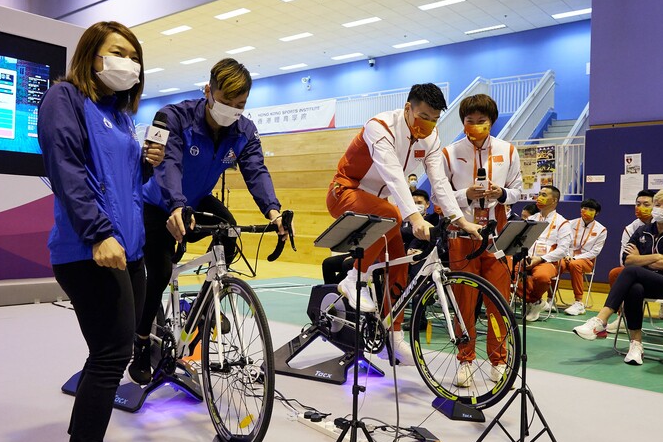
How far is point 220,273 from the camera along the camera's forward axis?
8.03 ft

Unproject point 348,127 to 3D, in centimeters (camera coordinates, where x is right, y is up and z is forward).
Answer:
(43, 237, 1461)

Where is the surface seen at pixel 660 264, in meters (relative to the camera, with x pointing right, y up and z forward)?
(2.58, -0.34, 4.52)

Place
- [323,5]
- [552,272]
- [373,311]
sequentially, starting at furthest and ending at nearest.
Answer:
[323,5]
[552,272]
[373,311]

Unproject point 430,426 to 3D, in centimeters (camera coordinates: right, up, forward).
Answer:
(47, -98, 278)

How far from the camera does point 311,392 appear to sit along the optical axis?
10.9 ft

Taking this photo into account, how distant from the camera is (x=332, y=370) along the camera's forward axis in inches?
143

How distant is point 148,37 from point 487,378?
15.3 meters

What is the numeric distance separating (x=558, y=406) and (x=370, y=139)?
1.78 metres

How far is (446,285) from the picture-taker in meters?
3.00

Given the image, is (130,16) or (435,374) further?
(130,16)

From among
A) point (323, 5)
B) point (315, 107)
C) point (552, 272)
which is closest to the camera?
point (552, 272)

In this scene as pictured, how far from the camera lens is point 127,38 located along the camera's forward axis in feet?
6.65

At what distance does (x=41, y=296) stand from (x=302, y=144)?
8.76m

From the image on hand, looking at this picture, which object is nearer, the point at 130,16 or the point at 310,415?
the point at 310,415

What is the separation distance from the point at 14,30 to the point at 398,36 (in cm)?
1287

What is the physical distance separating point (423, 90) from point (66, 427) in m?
2.36

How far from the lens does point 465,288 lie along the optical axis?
3.14 metres

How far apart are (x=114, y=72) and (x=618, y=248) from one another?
7.57 metres

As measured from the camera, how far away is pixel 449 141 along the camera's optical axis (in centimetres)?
1159

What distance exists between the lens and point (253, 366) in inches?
93.7

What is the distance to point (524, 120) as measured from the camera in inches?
514

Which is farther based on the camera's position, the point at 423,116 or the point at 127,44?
the point at 423,116
